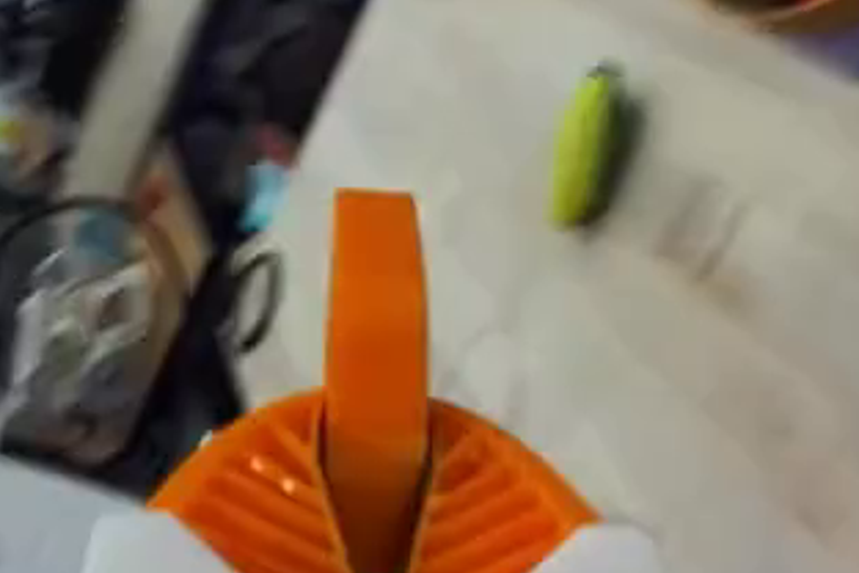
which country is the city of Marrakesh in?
Marrakesh is in Morocco.
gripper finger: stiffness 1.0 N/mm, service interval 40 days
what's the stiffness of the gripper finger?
1.0 N/mm
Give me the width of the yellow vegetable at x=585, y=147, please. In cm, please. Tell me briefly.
4.4 centimetres
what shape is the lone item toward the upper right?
long and narrow
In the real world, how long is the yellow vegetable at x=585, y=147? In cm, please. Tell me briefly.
Roughly 9.2 centimetres.
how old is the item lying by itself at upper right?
can't tell from a photo
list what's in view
yellow-green vegetable-like item, orange gripper finger, pale surface, blurry clutter at left
